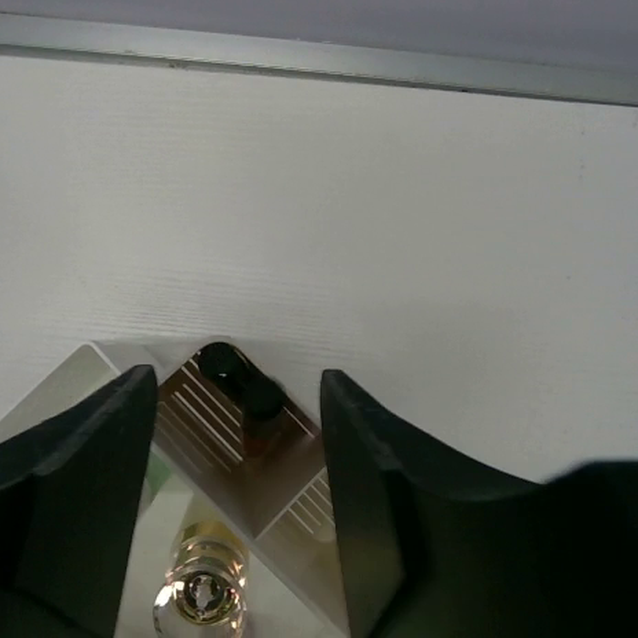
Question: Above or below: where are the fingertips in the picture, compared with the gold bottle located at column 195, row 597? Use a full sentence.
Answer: The fingertips appear above the gold bottle located at column 195, row 597 in the picture.

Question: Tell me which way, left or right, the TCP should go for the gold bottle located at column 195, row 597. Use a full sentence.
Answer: From the hand's current position, the gold bottle located at column 195, row 597 is to the left.

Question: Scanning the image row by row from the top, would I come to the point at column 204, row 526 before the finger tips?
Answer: No.

